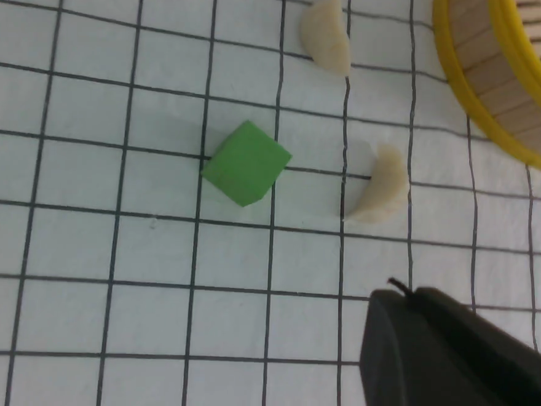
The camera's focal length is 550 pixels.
will need to grip the green cube, how wide is it
In meters, please. Roughly 0.036 meters.
